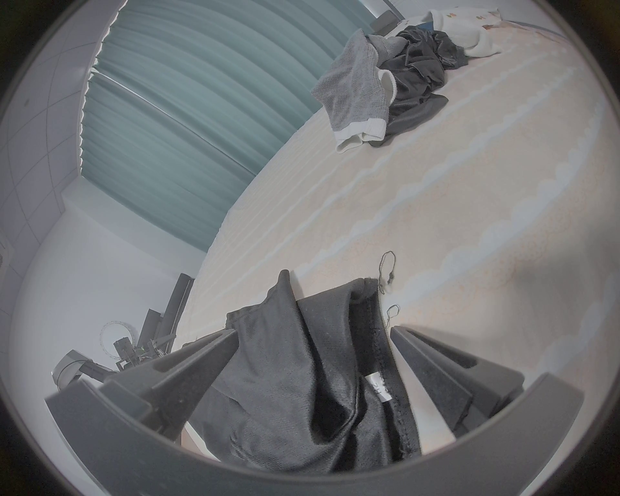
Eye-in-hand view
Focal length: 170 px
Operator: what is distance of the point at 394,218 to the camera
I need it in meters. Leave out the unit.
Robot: 0.134
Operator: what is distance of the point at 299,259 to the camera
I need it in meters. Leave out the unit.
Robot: 0.212
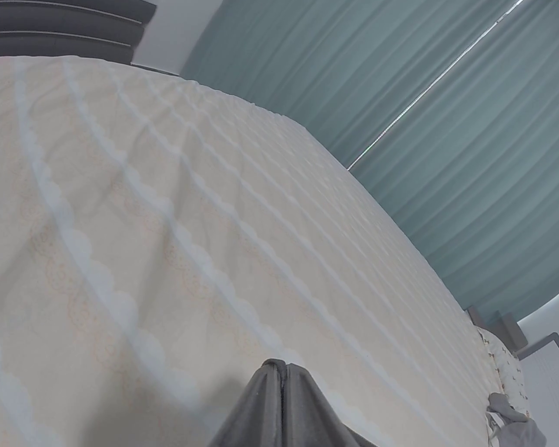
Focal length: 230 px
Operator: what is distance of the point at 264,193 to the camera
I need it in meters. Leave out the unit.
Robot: 0.334
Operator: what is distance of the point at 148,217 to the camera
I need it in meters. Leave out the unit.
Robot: 0.171
